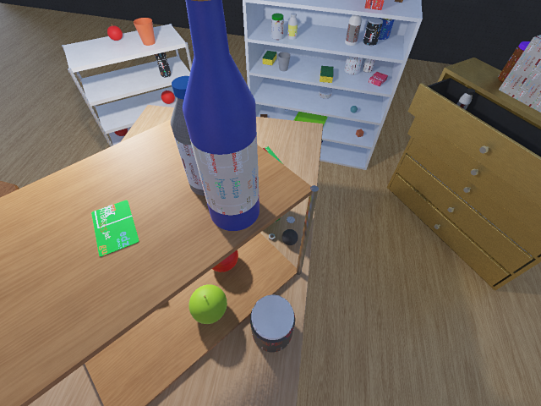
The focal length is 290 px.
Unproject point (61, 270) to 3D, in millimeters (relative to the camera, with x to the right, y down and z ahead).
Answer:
(-278, 89, 392)

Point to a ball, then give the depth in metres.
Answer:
[290, 237], 0.751 metres

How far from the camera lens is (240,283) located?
704mm

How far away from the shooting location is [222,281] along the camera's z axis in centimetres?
70.8

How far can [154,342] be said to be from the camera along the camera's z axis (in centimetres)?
62.4

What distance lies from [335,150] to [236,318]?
1714 mm

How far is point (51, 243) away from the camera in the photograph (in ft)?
1.37

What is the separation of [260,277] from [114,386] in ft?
1.18

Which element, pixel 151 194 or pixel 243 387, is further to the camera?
pixel 243 387

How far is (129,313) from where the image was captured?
358mm

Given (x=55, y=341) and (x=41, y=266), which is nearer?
(x=55, y=341)

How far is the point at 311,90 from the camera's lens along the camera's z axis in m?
1.95

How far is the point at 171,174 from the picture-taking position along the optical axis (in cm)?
50.1

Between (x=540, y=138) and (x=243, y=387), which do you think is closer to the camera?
(x=243, y=387)

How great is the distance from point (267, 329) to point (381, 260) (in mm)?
1239

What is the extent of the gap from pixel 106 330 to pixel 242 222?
0.21m

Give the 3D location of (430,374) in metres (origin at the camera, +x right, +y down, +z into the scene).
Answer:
(0.698, 0.746, 1.285)

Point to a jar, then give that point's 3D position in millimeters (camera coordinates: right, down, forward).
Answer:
(272, 323), at (4, 228, 557)

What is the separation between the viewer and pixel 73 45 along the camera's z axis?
1371 mm

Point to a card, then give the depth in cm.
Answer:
(114, 227), 43.3 cm
